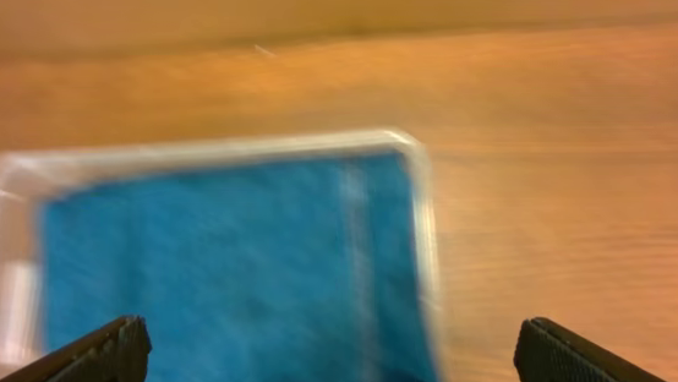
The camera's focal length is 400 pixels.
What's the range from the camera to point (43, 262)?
Estimated at 0.324 m.
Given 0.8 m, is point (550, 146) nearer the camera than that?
yep
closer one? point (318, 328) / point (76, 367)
Point (76, 367) is closer.
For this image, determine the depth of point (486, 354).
Approximately 0.401 m.
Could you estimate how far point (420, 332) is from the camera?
0.298 m.
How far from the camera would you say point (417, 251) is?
Approximately 0.306 m.
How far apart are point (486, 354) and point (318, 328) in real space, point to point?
approx 0.196 m
